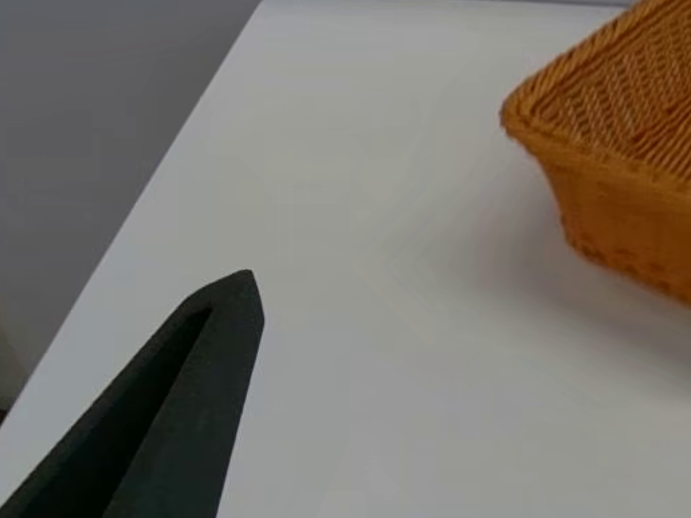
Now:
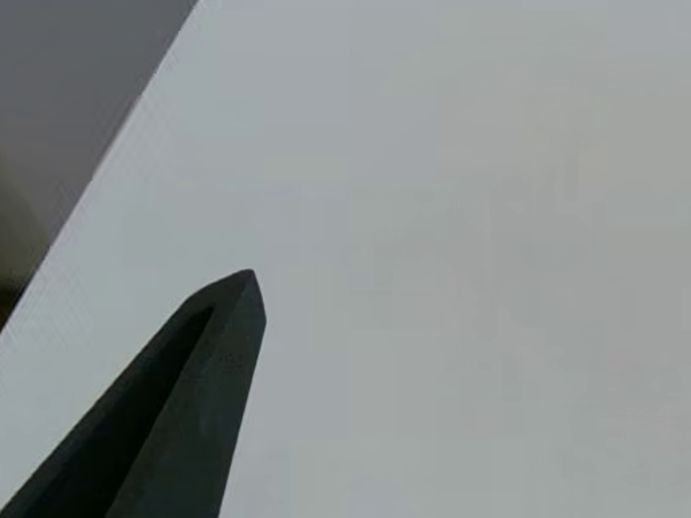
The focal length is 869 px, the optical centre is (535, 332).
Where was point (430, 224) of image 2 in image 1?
[399, 331]
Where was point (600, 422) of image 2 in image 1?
[563, 510]
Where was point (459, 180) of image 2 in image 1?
[426, 289]
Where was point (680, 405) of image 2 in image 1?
[638, 493]
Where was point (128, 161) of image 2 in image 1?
[113, 279]
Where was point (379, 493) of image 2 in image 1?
out of view
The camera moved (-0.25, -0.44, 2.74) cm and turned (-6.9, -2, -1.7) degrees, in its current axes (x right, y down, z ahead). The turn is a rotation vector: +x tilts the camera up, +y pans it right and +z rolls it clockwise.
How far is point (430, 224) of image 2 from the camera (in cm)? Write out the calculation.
Match in image 1: (399, 331)
Lens distortion: small
Corrected for the turn = (399, 331) rotated by (6.9, 2, 1.7) degrees = (431, 222)
Disparity in y = 222 - 224 = -2 px, too small to triangulate
Depth by eye ≈ 41.2 cm
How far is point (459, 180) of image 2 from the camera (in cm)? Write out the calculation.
Match in image 1: (426, 289)
Lens distortion: small
Corrected for the turn = (426, 289) rotated by (6.9, 2, 1.7) degrees = (458, 180)
Disparity in x = 458 - 459 = -1 px, too small to triangulate
Depth by eye ≈ 43.2 cm
